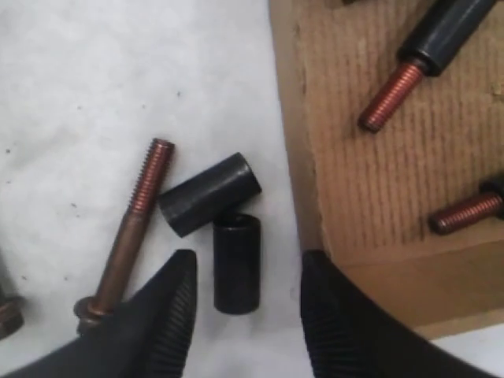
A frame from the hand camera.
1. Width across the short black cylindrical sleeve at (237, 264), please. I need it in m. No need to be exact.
0.02
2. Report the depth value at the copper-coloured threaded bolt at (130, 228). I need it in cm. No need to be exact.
14
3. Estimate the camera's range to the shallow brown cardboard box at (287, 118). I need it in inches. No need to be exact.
6
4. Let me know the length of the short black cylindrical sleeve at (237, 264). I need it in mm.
38
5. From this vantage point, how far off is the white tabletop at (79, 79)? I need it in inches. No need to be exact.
5
